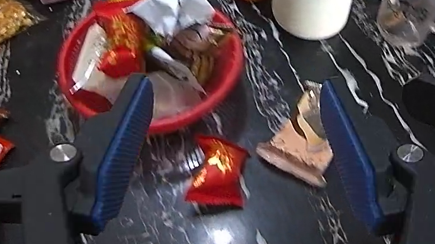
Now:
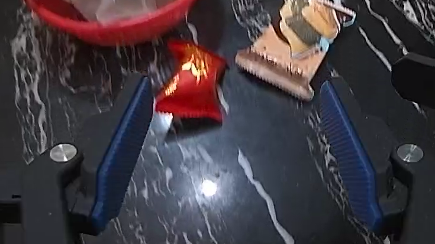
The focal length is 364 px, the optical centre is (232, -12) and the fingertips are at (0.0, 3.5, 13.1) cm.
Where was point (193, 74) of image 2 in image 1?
[219, 168]
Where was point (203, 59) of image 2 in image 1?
[228, 154]
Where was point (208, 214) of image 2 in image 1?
out of view
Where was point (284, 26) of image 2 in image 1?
[302, 120]
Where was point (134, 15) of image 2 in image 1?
[164, 111]
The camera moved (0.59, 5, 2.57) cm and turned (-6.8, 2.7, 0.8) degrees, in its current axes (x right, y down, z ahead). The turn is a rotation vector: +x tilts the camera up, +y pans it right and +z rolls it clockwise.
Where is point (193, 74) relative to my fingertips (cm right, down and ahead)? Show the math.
Match in image 1: (219, 168)
Lens distortion: too large to triangulate
Estimated depth ~ 25.3 cm
Right of the camera ~ -2.8 cm
Down from the camera ~ 6.1 cm
From the fingertips = (right, down, depth) - fingertips = (-2.8, 6.1, 25.3) - (0.0, 3.5, 13.1) = (-2.8, 2.6, 12.2) cm
Between the fingers? no
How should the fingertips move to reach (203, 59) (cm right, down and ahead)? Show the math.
Match in image 1: (228, 154)
Lens distortion: too large to triangulate
Estimated depth ~ 26.5 cm
Right of the camera = (x - centre x) * depth / focal length = (203 - 232) * 26.5 / 364 = -2.1 cm
Down from the camera = (y - centre y) * depth / focal length = (59 - (-12)) * 26.5 / 364 = 5.2 cm
From the fingertips = (right, down, depth) - fingertips = (-2.1, 5.2, 26.5) - (0.0, 3.5, 13.1) = (-2.1, 1.7, 13.4) cm
Between the fingers? no
